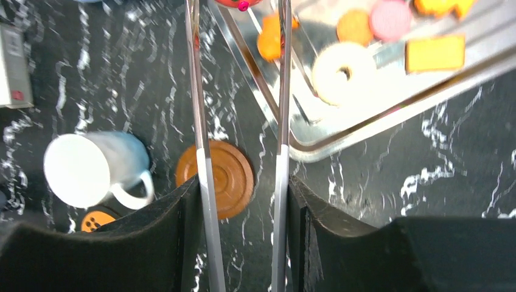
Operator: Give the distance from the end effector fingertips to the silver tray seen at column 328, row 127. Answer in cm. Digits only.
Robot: 20.6
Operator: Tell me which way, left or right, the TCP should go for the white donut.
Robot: right
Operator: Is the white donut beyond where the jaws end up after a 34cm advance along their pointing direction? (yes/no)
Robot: No
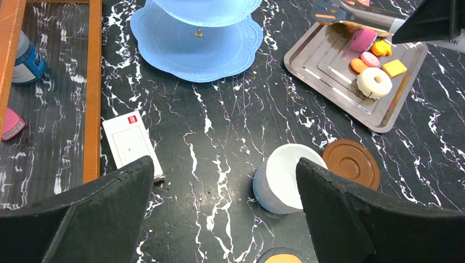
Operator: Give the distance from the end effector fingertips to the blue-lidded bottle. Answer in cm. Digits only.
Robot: 38.2
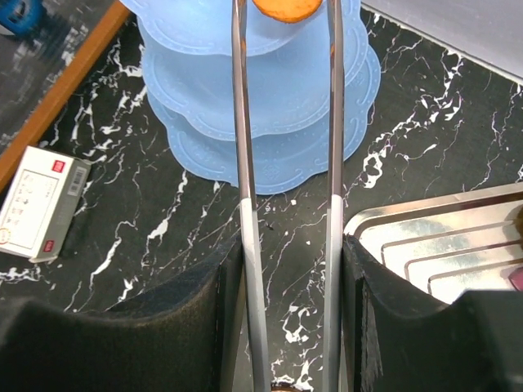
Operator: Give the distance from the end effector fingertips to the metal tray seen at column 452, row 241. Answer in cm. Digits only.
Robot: 30.0
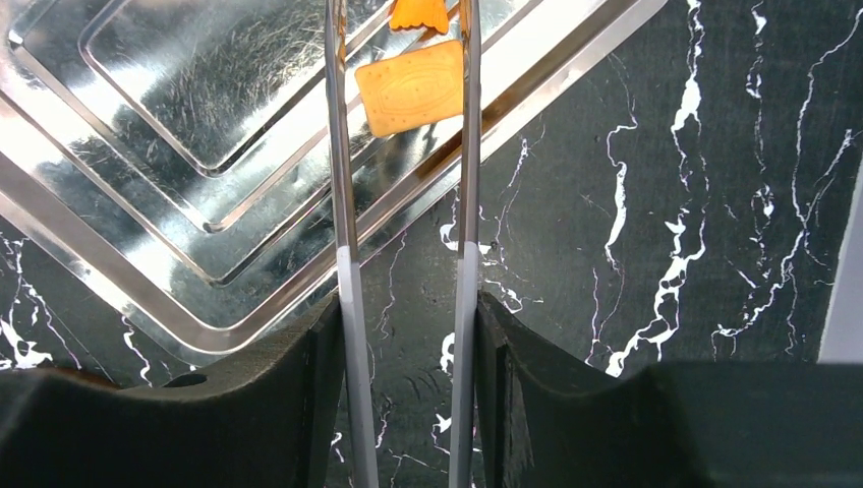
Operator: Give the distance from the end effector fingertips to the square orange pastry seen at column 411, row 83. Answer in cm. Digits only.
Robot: 12.1
